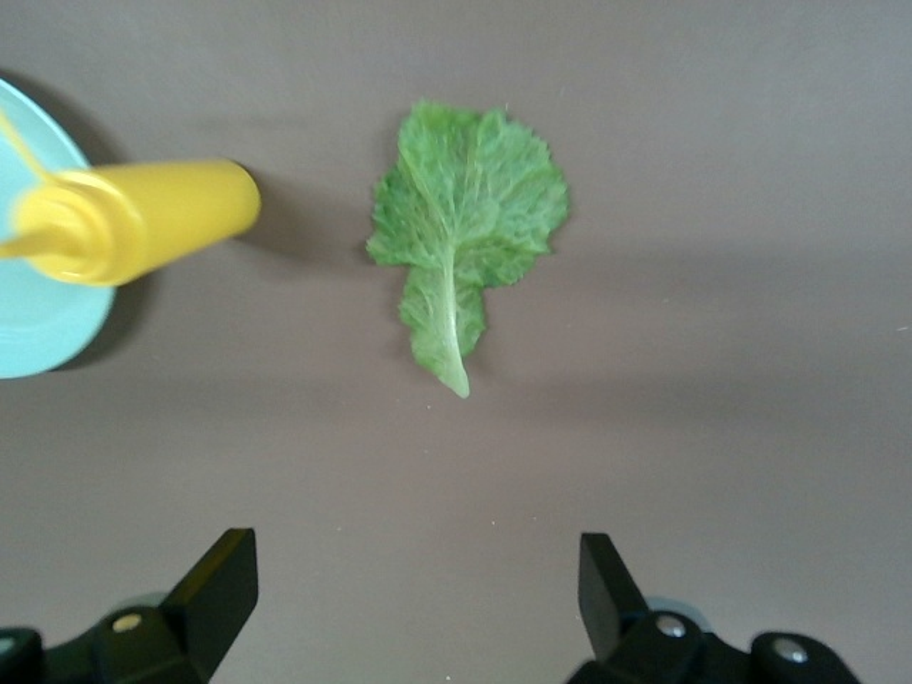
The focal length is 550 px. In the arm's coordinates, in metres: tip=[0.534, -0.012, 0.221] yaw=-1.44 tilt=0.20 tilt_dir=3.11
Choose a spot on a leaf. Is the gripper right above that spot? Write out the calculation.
Leaf: at (473, 200)
Going straight down, the gripper lands at: (449, 345)
Offset right in the picture ~ 0.015 m
Offset up in the picture ~ 0.088 m
Picture right, in the arm's axes = (cos(yaw), sin(yaw)) = (cos(-1.44), sin(-1.44)) = (0.130, -0.991)
Picture up, in the arm's axes = (-sin(yaw), cos(yaw)) = (0.991, 0.130)
Move = offset right * picture right + offset up * picture up = 0.015 * (0.130, -0.991) + 0.088 * (0.991, 0.130) = (0.089, -0.003) m
Target = tip + move = (0.534, -0.012) + (0.089, -0.003) = (0.623, -0.015) m
Distance to move = sqrt(0.089**2 + (-0.003)**2) = 0.089 m
Lined up (within 0.02 m)? 0.089 >= 0.02, so no
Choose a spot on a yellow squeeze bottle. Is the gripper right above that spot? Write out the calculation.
Yellow squeeze bottle: at (103, 224)
Going straight down, the gripper lands at: (449, 345)
Offset right in the picture ~ -0.127 m
Offset up in the picture ~ 0.087 m
Picture right, in the arm's axes = (cos(yaw), sin(yaw)) = (cos(-1.44), sin(-1.44)) = (0.130, -0.991)
Picture up, in the arm's axes = (-sin(yaw), cos(yaw)) = (0.991, 0.130)
Move = offset right * picture right + offset up * picture up = -0.127 * (0.130, -0.991) + 0.087 * (0.991, 0.130) = (0.070, 0.137) m
Target = tip + move = (0.534, -0.012) + (0.070, 0.137) = (0.604, 0.125) m
Distance to move = sqrt(0.070**2 + 0.137**2) = 0.154 m
Lined up (within 0.02 m)? 0.154 >= 0.02, so no
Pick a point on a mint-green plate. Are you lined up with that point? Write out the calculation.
Mint-green plate: at (49, 317)
Going straight down, the gripper lands at: (449, 345)
Offset right in the picture ~ -0.273 m
Offset up in the picture ~ 0.013 m
Picture right, in the arm's axes = (cos(yaw), sin(yaw)) = (cos(-1.44), sin(-1.44)) = (0.130, -0.991)
Picture up, in the arm's axes = (-sin(yaw), cos(yaw)) = (0.991, 0.130)
Move = offset right * picture right + offset up * picture up = -0.273 * (0.130, -0.991) + 0.013 * (0.991, 0.130) = (-0.023, 0.272) m
Target = tip + move = (0.534, -0.012) + (-0.023, 0.272) = (0.511, 0.260) m
Distance to move = sqrt((-0.023)**2 + 0.272**2) = 0.273 m
Lined up (within 0.02 m)? 0.273 >= 0.02, so no
